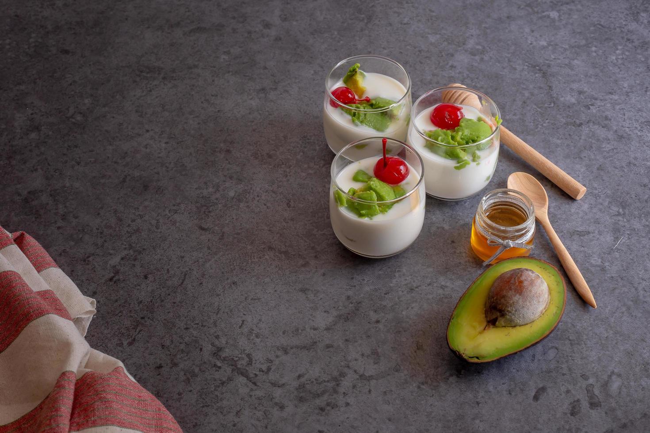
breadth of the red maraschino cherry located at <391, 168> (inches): 1.1
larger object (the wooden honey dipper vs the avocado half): wooden honey dipper
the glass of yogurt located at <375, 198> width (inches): 3.0
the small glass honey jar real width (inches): 2.0
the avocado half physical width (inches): 2.5
